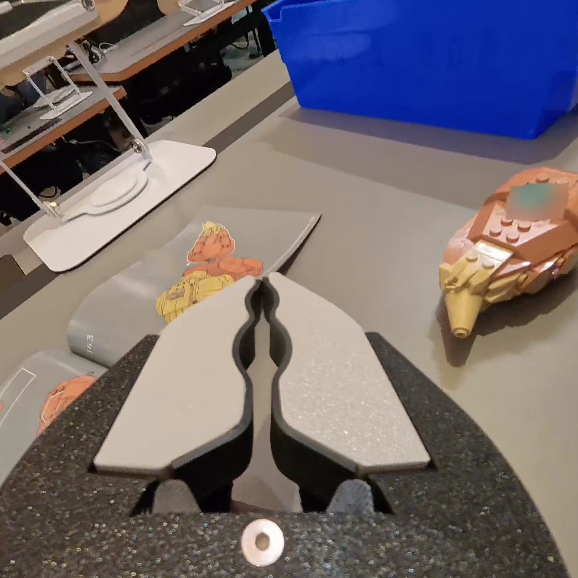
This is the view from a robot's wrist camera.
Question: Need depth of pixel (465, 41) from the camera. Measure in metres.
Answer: Roughly 0.260 metres.

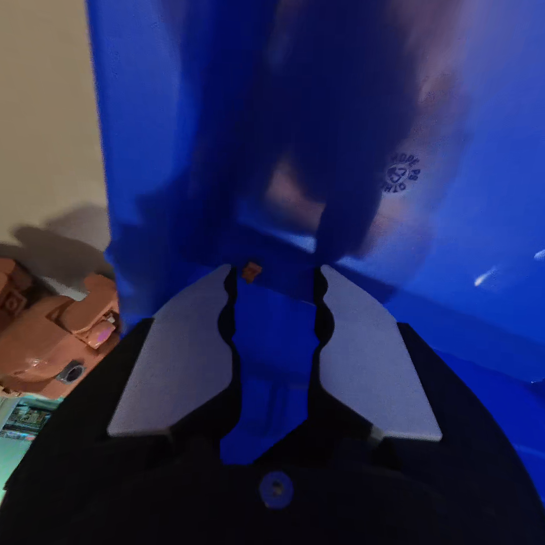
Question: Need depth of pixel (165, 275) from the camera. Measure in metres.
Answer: Roughly 0.090 metres.

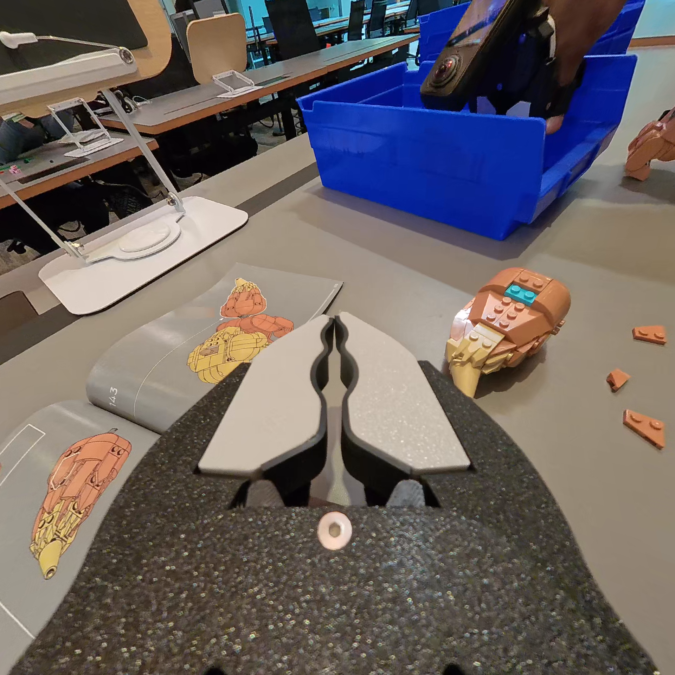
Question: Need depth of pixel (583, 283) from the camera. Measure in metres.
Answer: Roughly 0.230 metres.

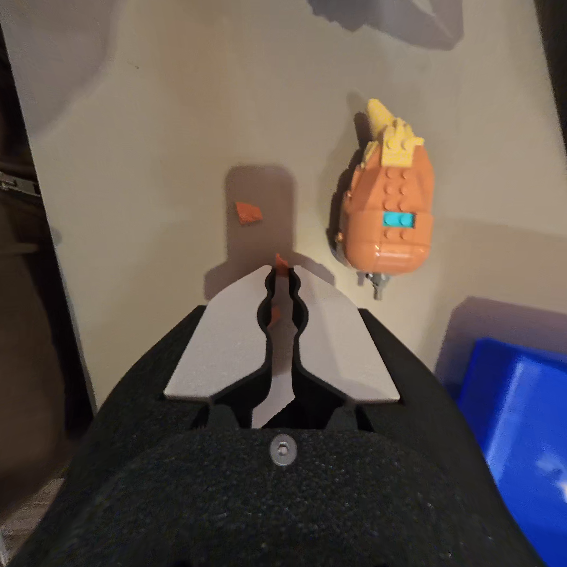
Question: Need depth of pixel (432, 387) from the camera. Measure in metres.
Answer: Roughly 0.068 metres.

